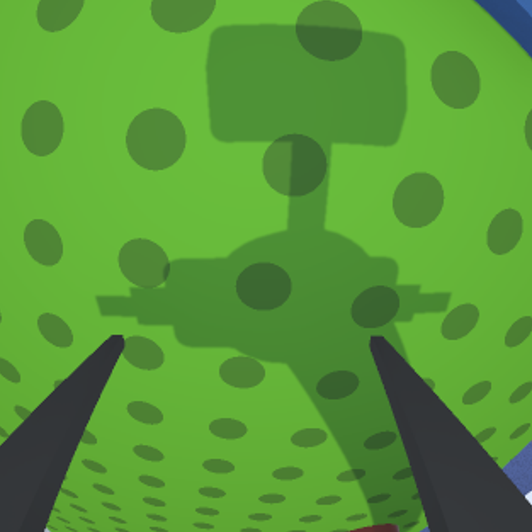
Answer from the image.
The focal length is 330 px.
Relative to the gripper, is the block on the left? (yes/no) No
How far away is point (124, 288) from the hand's fingertips? (in metres) Round it. Reply in plain English. roughly 0.06 metres
Which one's nearer to the gripper jaws — point (393, 289) or point (269, 522)? Reply in plain English. Point (393, 289) sits closer.
